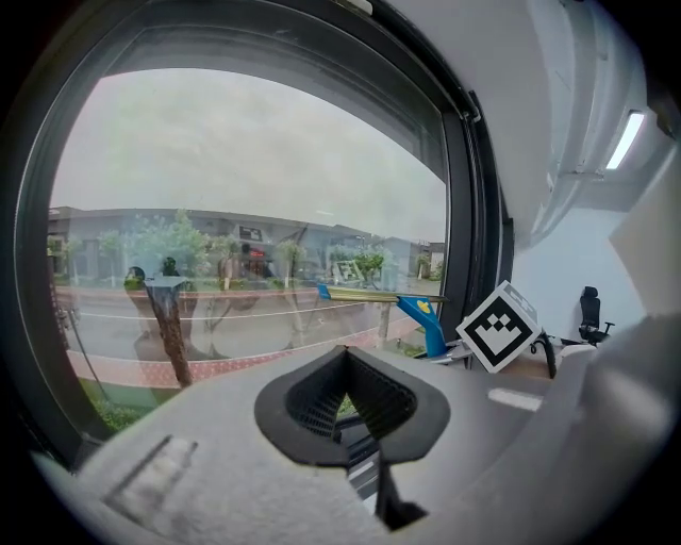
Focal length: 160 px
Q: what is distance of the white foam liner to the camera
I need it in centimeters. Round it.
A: not in the image
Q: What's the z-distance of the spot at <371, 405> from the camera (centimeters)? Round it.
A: 7 centimetres
